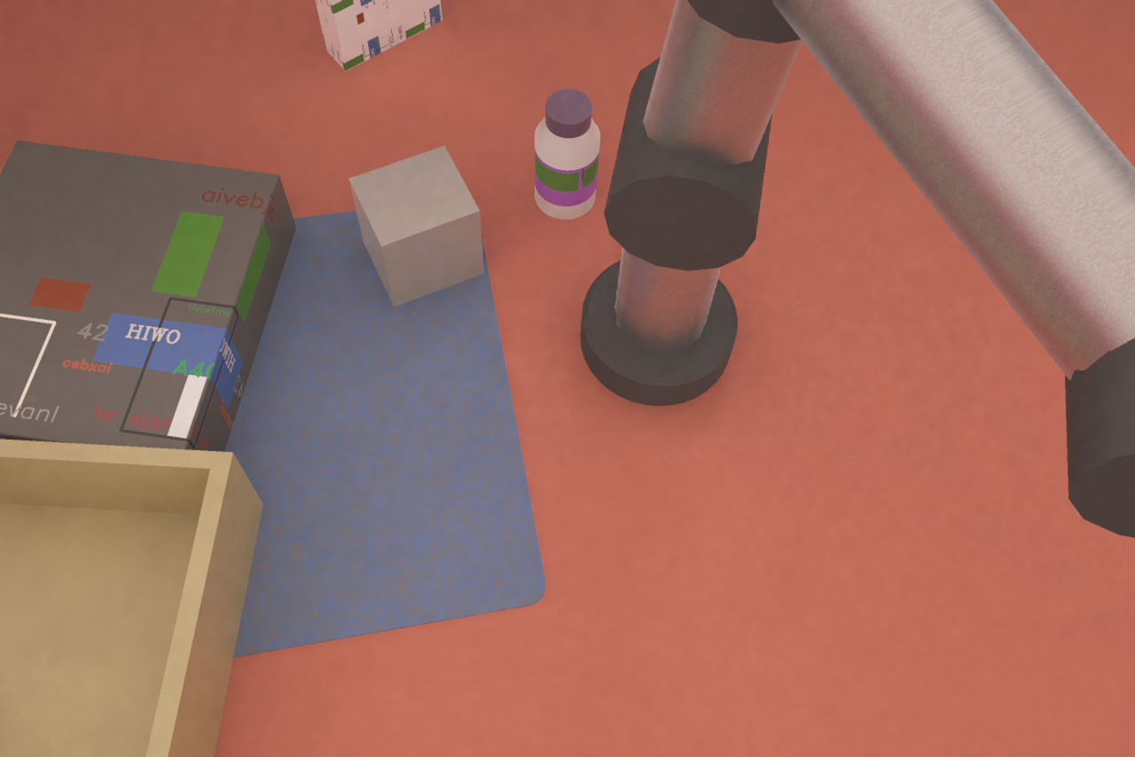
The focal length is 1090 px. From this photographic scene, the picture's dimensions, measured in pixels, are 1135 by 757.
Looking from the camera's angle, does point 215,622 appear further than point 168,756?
Yes

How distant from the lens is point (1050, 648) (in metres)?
0.629

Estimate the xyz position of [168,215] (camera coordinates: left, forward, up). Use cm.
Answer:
(25.0, 68.1, 10.2)

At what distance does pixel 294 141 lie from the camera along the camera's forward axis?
2.590 ft

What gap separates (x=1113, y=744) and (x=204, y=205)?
62.3 cm

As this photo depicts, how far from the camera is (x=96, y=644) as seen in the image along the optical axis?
23.99 inches

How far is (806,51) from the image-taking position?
2.776ft

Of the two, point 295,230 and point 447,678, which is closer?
point 447,678

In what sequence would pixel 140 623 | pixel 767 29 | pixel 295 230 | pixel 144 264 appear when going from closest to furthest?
1. pixel 767 29
2. pixel 140 623
3. pixel 144 264
4. pixel 295 230

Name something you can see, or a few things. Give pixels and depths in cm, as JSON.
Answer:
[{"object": "bottle", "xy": [567, 156], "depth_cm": 70.6}, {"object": "box", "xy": [132, 295], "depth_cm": 65.3}]

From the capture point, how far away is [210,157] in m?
0.780

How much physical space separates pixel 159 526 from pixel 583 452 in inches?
10.14

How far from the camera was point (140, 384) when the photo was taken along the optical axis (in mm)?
625

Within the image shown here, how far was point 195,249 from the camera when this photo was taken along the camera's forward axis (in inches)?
26.38

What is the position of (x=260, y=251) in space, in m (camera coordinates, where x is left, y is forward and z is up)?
(0.193, 0.684, 0.080)

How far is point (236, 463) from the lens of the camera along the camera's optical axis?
59.6 centimetres

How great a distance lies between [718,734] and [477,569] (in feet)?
0.541

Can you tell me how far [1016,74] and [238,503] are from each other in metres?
0.446
